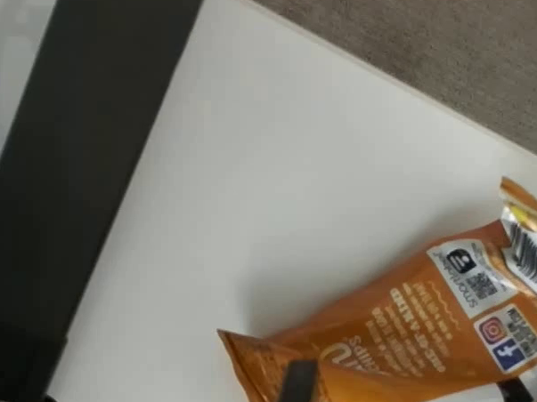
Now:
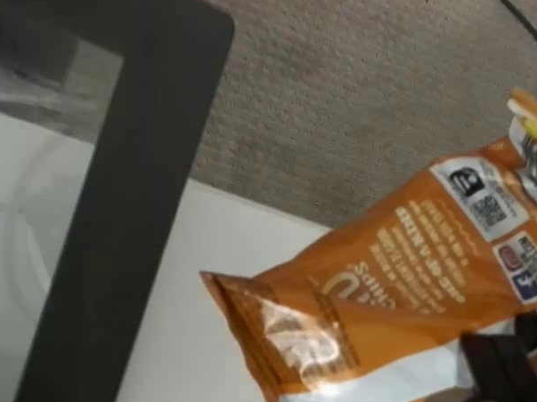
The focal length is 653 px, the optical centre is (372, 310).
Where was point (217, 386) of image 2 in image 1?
[228, 250]
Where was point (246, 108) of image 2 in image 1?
out of view
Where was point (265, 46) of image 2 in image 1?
out of view
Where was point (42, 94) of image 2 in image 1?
out of view
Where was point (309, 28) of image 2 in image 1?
out of view
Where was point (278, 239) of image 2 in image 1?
[321, 80]
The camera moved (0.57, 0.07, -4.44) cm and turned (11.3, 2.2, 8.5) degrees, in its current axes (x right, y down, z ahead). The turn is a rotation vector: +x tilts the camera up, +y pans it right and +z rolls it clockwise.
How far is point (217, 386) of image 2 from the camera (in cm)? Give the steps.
Match in image 1: (228, 250)
Lens distortion: small
Without the rotation = (228, 250) rotated by (-11.3, -2.2, -8.5) degrees = (203, 403)
Parallax in y = 403 - 386 = 17 px
Pixels from centre = 403 - 310 = 93 px
Depth = (focal length * move down - pixels from centre * move ahead) / parallax = (653 * 0.07 - 93 * (-4.44)) / 17 = (45.71 - (-412.92)) / 17 = 458.63 / 17 = 27.0 cm
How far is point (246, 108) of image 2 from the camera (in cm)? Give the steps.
Match in image 1: out of view, so can't triangulate
Depth ≈ 104.9 cm
